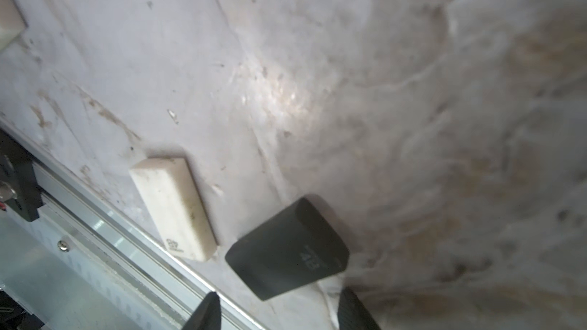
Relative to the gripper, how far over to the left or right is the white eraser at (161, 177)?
left 4.6 cm

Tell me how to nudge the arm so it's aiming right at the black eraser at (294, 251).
right 0.4 cm and up 2.8 cm

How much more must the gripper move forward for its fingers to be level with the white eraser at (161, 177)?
1.9 cm

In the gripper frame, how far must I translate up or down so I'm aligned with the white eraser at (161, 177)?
up 4.2 cm

